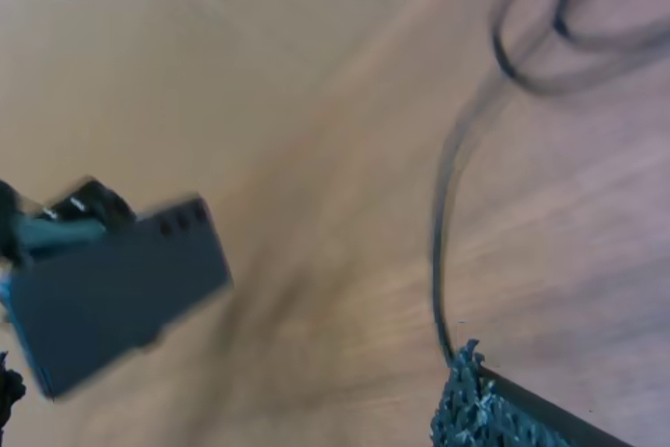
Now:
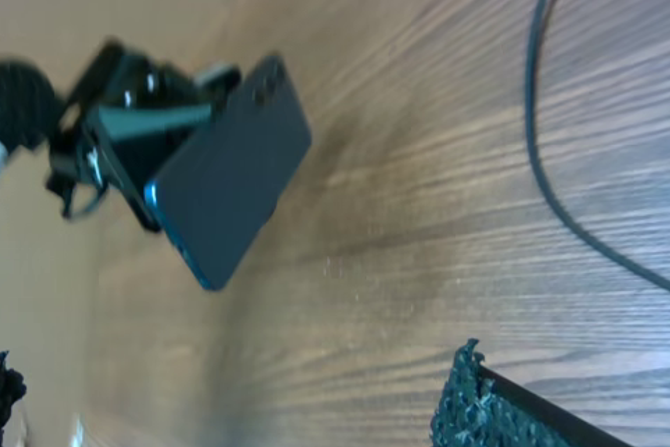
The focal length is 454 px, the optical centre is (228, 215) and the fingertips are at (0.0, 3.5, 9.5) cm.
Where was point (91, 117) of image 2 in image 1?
[17, 226]
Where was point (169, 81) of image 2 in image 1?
[97, 206]
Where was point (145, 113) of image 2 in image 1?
[57, 227]
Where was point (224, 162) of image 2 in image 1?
[103, 271]
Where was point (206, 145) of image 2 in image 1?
[84, 251]
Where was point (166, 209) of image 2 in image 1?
[17, 306]
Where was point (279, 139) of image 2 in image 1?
[184, 270]
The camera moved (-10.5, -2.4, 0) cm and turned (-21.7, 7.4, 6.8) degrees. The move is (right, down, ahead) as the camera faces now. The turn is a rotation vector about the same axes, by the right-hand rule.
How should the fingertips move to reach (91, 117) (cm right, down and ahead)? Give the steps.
Match in image 1: (17, 226)
Lens distortion: small
Corrected for the turn = (17, 226) rotated by (21.7, -7.4, -6.8) degrees = (-82, 74)
Shift in x = -82 − 91 = -173 px
Pixels from centre = -82 − 228 = -310 px
Depth = (focal length × move right − pixels from centre × move ahead) / shift = (454 × (-10.5) − (-310) × 0) / (-173) = (-4767 − 0) / (-173) = -4767 / (-173) = 27.6 cm
Right of the camera = (x − centre x) × depth / focal length = (91 − 228) × 27.6 / 454 = -8.3 cm
Down from the camera = (y − centre y) × depth / focal length = (117 − 215) × 27.6 / 454 = -6.0 cm
Offset = (right, down, depth) − fingertips = (-8.3, -6.0, 27.6) − (0.0, 3.5, 9.5) = (-8.3, -9.5, 18.1) cm
If I closed now, would that point be between the fingertips? no
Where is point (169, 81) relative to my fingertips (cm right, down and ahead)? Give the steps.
Match in image 1: (97, 206)
Lens distortion: small
Corrected for the turn = (97, 206) rotated by (21.7, -7.4, -6.8) degrees = (5, 41)
Shift in x = 5 − 169 = -164 px
Pixels from centre = 5 − 228 = -223 px
Depth = (focal length × move right − pixels from centre × move ahead) / shift = (454 × (-10.5) − (-223) × 0) / (-164) = (-4767 − 0) / (-164) = -4767 / (-164) = 29.1 cm
Right of the camera = (x − centre x) × depth / focal length = (169 − 228) × 29.1 / 454 = -3.8 cm
Down from the camera = (y − centre y) × depth / focal length = (81 − 215) × 29.1 / 454 = -8.6 cm
Offset = (right, down, depth) − fingertips = (-3.8, -8.6, 29.1) − (0.0, 3.5, 9.5) = (-3.8, -12.1, 19.6) cm
If I closed now, would that point be between the fingertips? no
